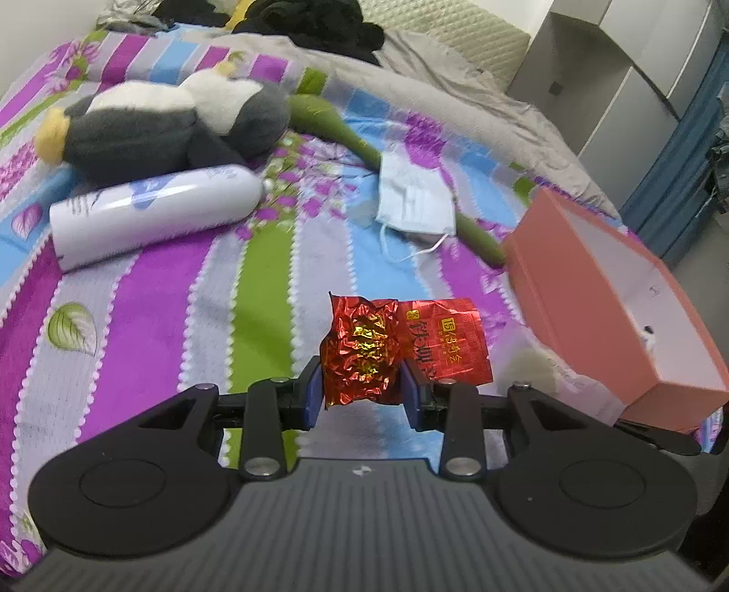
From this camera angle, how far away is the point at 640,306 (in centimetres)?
49.1

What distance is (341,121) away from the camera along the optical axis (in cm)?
51.8

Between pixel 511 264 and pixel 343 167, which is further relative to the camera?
pixel 343 167

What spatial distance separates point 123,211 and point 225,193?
0.337ft

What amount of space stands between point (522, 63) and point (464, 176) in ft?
5.767

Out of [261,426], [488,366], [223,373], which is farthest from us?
[223,373]

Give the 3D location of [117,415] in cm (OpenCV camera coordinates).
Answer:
(-15.6, 8.3, 16.2)

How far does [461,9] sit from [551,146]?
3.978ft

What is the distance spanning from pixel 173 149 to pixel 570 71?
2443mm

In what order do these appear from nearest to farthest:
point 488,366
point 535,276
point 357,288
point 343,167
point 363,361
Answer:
point 363,361
point 488,366
point 357,288
point 535,276
point 343,167

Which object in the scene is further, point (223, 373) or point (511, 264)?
point (511, 264)

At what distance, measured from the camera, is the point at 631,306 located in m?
0.514

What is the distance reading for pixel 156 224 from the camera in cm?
25.4

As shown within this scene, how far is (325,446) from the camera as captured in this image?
0.205 m

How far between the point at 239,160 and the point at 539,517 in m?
0.398

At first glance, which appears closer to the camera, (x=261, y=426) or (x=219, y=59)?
(x=261, y=426)

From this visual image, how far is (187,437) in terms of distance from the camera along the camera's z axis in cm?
6.4

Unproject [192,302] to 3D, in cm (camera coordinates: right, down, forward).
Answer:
(-13.0, 1.3, 23.8)

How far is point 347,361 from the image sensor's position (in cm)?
15.1

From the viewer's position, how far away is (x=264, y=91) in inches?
14.05

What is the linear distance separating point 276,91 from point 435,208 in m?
0.255

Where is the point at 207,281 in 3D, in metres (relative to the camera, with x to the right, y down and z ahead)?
(-0.130, -0.003, 0.266)

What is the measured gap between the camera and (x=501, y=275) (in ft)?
1.382
